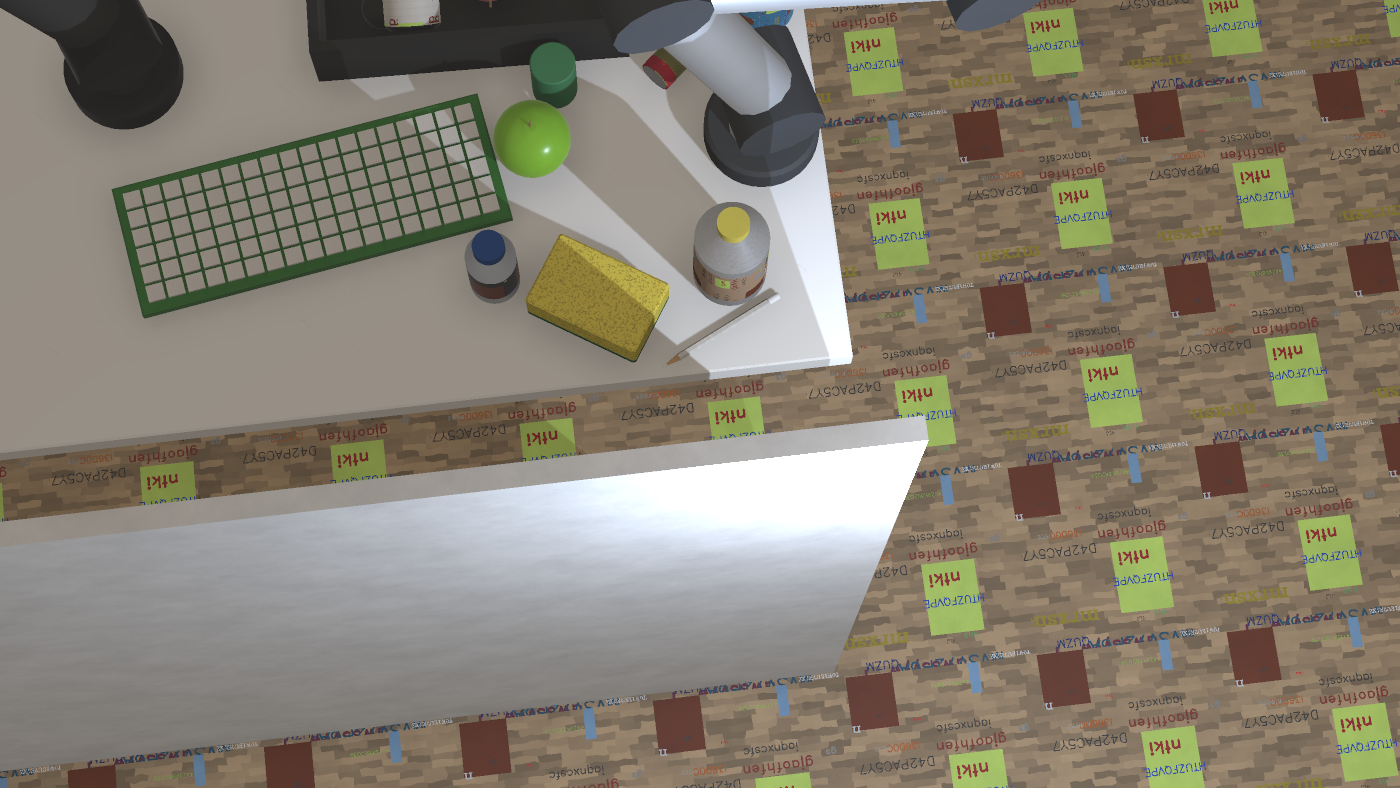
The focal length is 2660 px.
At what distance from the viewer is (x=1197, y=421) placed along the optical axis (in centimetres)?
333.2

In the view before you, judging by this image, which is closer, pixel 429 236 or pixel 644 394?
pixel 429 236

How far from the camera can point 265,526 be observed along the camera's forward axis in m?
2.109

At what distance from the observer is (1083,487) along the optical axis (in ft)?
10.854

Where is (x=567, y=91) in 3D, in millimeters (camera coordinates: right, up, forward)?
(-126, 287, 2528)

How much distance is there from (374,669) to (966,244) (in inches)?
39.78

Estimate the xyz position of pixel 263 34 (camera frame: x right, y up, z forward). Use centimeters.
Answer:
(-42.2, 34.8, 257.6)

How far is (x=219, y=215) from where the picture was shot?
2510mm

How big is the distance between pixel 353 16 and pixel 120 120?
0.245 m

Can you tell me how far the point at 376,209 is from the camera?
2517 millimetres

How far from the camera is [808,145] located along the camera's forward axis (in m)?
2.518

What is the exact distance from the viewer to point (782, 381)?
10.950 feet

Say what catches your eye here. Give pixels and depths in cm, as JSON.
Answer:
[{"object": "keyboard", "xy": [311, 205], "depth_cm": 251.7}, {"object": "cylinder", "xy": [553, 74], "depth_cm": 250.0}]

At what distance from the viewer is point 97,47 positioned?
2.389m

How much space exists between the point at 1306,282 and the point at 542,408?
982 millimetres

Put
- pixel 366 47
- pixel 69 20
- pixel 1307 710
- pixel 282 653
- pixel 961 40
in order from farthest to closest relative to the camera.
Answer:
pixel 961 40, pixel 1307 710, pixel 282 653, pixel 366 47, pixel 69 20

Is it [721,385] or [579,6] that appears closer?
[579,6]

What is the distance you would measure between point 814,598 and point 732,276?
450 millimetres
